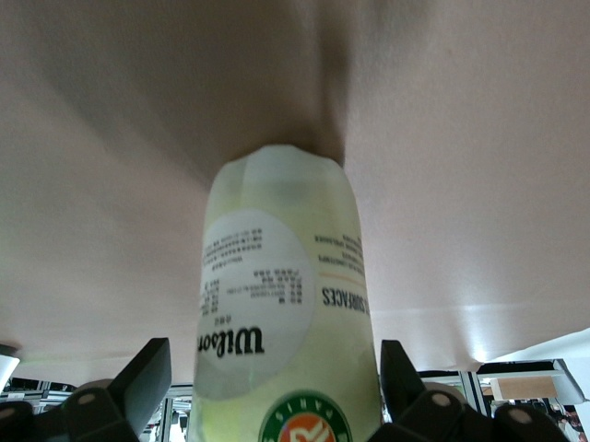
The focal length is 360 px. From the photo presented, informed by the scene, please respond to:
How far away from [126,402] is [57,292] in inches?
10.99

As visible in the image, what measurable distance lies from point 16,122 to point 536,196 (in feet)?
0.88

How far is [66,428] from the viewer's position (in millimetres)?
94

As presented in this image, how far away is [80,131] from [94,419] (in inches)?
4.46

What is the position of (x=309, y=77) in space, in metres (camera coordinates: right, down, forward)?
(0.004, -0.054, 0.130)

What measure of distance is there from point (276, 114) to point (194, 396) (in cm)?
11.3

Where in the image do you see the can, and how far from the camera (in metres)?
[281,304], 0.125 metres

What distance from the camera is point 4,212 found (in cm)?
20.4

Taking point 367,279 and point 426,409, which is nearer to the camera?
point 426,409

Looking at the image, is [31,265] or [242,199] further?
[31,265]

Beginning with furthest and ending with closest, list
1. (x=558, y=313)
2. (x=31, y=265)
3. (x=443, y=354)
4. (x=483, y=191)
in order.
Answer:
(x=443, y=354), (x=558, y=313), (x=31, y=265), (x=483, y=191)

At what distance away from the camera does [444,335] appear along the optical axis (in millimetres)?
603

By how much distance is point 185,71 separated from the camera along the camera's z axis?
0.12 meters

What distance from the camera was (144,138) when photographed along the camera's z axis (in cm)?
15.5

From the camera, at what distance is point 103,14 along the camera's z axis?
0.345ft

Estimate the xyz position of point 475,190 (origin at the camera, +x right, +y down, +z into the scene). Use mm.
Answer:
(101, -20, 203)

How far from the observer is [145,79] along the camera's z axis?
12.8 centimetres

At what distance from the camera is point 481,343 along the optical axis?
2.311 feet
